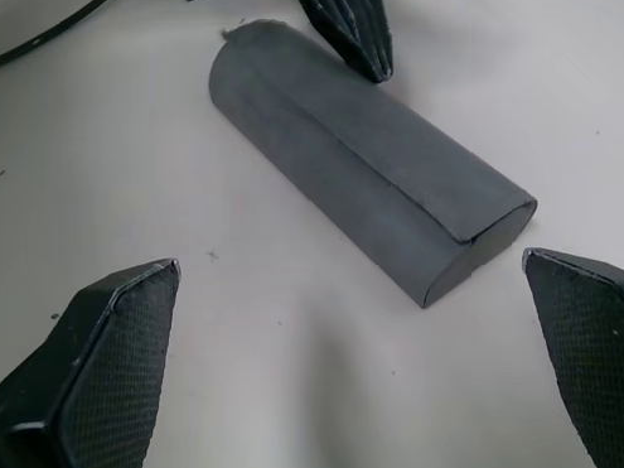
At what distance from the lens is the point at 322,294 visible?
0.661 feet

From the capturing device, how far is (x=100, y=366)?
65mm

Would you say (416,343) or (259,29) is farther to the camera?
(259,29)

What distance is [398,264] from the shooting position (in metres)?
0.199

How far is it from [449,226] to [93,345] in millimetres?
144

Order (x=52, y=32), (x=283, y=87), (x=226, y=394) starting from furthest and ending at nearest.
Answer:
(x=52, y=32) → (x=283, y=87) → (x=226, y=394)

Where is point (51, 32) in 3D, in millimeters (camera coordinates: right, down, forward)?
(-157, -121, 298)

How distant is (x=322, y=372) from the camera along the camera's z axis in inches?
7.02

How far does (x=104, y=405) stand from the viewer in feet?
0.212

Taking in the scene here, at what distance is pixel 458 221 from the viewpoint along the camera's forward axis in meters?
0.185

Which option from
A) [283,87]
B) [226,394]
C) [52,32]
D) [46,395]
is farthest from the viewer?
[52,32]

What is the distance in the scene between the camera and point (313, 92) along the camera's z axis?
0.224 metres

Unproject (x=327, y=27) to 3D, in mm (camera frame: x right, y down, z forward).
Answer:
(7, -96, 234)

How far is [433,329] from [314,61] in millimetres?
134

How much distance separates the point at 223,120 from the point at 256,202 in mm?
63

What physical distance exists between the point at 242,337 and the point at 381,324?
0.053 m

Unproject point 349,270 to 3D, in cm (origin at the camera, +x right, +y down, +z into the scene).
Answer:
(1.6, 1.5, 21.0)

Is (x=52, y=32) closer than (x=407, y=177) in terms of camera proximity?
No

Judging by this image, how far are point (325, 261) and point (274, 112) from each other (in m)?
0.071

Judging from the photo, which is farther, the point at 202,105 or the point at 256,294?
the point at 202,105

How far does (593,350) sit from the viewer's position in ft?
0.256

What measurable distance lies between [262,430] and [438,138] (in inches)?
5.27

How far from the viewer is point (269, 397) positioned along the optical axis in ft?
0.563
